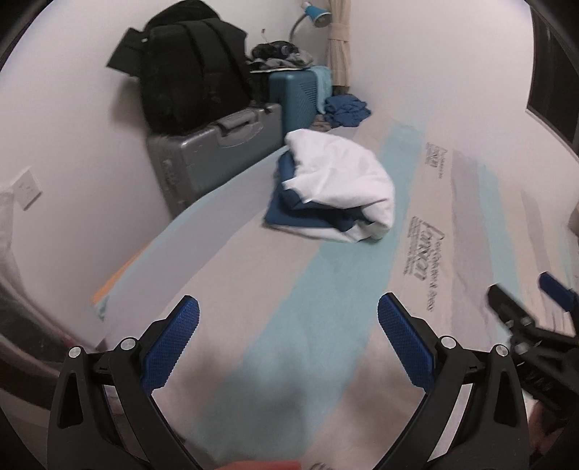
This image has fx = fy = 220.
### Depth reading at the spot at pixel (400, 63)? Spell it out.
seventy-two centimetres

### How much distance separates the camera from the spot at pixel (257, 159)? Spell it out.
seventy-four centimetres

### When you look at this picture and think about how far things are from the camera, which would you say is nearer, the spot at pixel (330, 72) or the spot at pixel (358, 344)?
the spot at pixel (358, 344)

